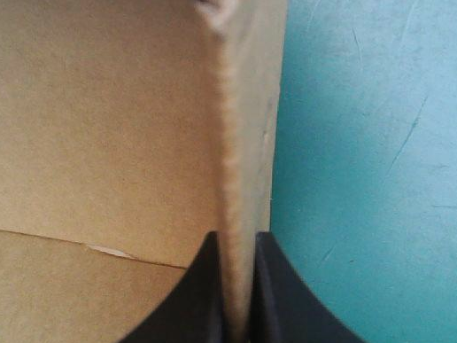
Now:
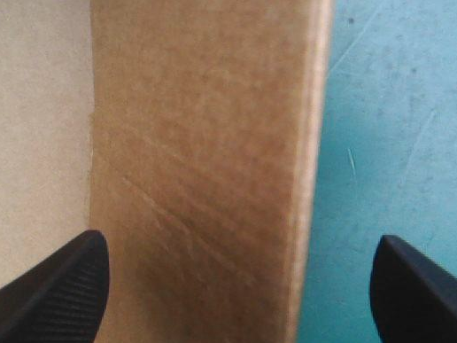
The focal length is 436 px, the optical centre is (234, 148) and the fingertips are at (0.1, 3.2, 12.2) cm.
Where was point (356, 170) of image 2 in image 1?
[361, 47]
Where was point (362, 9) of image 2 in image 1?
out of view
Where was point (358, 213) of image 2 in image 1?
[364, 82]
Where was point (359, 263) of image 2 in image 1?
[365, 125]
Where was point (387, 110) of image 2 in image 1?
out of view
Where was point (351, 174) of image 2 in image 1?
[357, 50]
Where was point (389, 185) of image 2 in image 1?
[388, 57]
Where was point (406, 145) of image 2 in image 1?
[399, 23]
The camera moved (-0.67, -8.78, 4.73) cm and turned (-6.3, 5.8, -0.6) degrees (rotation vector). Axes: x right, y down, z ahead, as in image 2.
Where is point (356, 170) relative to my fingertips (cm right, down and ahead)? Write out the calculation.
In image 1: (361, 47)
Lens distortion: small
Without the rotation = (361, 47) rotated by (6.3, -5.8, 0.6) degrees = (319, -1)
Shift in y = -1 - 170 = -171 px
Pixels from centre = -1 - 148 = -149 px
Depth = (focal length * move down - pixels from centre * move ahead) / shift = (436 * (-8.78) - (-149) * 4.73) / (-171) = (-3828.08 - (-704.77)) / (-171) = -3123.31 / (-171) = 18.3 cm
Right of the camera = (x - centre x) * depth / focal length = (356 - 234) * 18.3 / 436 = 5.1 cm
Down from the camera = (y - centre y) * depth / focal length = (170 - 148) * 18.3 / 436 = 0.9 cm
Offset = (right, down, depth) - fingertips = (5.1, 0.9, 18.3) - (0.1, 3.2, 12.2) = (5.0, -2.3, 6.1) cm
Would closing now pinch that exact spot? no
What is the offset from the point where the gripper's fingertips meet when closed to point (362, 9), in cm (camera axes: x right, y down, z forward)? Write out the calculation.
In image 1: out of view, so can't triangulate
Depth: about 17.0 cm
Right of the camera = (x - centre x) * depth / focal length = (362 - 234) * 17.0 / 436 = 5.0 cm
Down from the camera = (y - centre y) * depth / focal length = (9 - 148) * 17.0 / 436 = -5.4 cm
Offset = (right, down, depth) - fingertips = (5.0, -5.4, 17.0) - (0.1, 3.2, 12.2) = (4.9, -8.6, 4.8) cm
Would closing now pinch that exact spot? no
